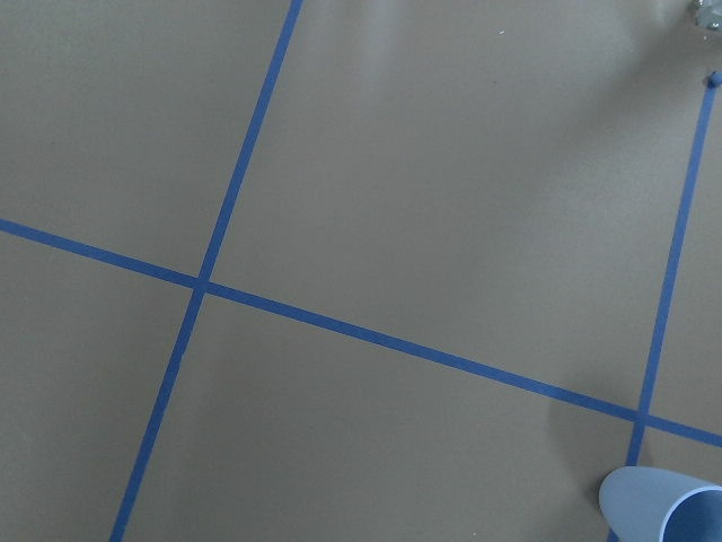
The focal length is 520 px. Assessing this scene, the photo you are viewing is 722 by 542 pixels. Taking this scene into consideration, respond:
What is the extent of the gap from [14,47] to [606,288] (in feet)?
1.889

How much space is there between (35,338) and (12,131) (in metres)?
0.185

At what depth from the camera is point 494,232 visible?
47.1cm

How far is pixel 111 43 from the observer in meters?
0.475

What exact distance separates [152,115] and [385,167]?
0.213 metres

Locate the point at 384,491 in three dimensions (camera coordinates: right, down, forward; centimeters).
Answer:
(1.9, 18.3, 44.3)

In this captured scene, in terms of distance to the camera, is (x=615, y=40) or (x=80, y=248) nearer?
(x=80, y=248)

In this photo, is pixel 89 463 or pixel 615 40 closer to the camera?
pixel 89 463

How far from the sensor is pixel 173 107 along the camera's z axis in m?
0.471

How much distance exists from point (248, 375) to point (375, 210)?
0.593 feet

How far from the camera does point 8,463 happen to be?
43.3 cm

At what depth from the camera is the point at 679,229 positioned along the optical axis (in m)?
0.478

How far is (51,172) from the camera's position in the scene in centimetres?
46.1

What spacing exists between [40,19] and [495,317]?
493 mm

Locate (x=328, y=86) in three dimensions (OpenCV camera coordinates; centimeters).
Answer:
(-3.0, -17.1, 48.0)

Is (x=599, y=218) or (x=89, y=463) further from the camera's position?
(x=599, y=218)

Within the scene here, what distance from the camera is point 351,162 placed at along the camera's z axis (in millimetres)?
473

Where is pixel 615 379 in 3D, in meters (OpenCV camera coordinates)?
(0.223, 0.093, 0.461)

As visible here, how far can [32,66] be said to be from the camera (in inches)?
18.51

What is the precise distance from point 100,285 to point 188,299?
76 mm

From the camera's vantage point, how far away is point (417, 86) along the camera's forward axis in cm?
48.3
